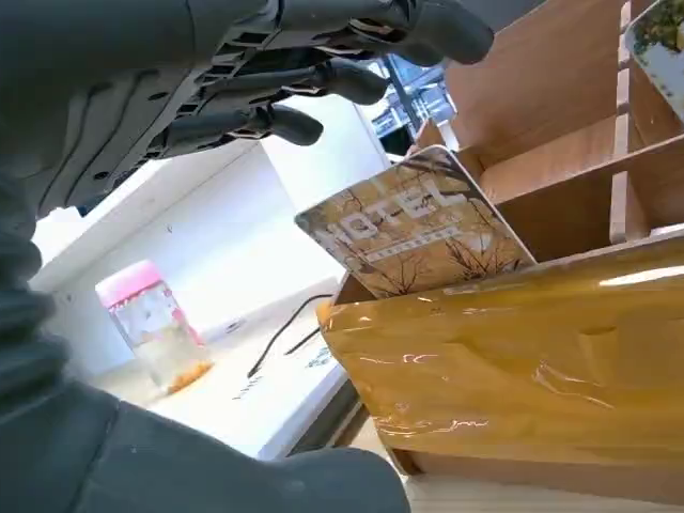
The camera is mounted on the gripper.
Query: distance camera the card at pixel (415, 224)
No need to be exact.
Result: 10cm
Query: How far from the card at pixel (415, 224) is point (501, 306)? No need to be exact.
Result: 3cm
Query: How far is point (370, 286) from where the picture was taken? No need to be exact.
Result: 13cm
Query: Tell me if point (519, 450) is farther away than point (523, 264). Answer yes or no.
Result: Yes
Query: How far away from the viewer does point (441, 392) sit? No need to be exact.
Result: 13cm
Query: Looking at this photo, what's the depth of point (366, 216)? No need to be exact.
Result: 11cm
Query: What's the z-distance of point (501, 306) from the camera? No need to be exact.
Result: 10cm
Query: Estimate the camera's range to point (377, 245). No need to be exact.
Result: 11cm
